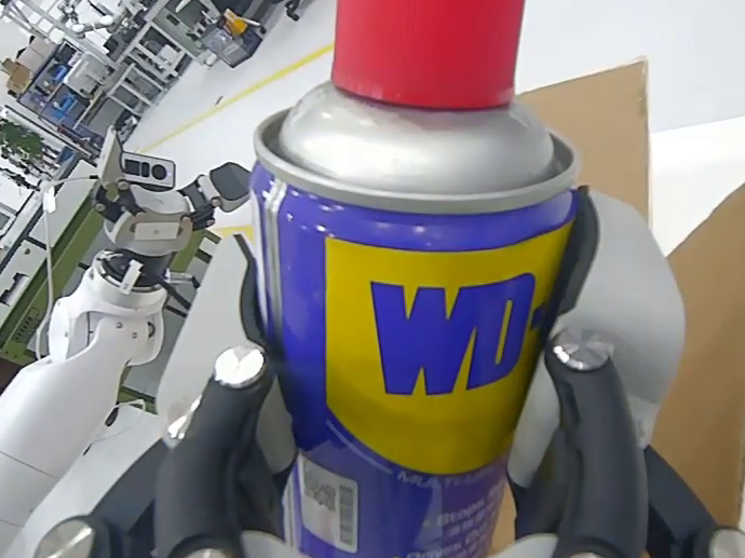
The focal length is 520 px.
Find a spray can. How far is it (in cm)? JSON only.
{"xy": [414, 199], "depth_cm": 7.5}
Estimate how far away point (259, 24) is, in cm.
510.0
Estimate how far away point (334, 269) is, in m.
0.079
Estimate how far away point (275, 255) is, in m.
0.086
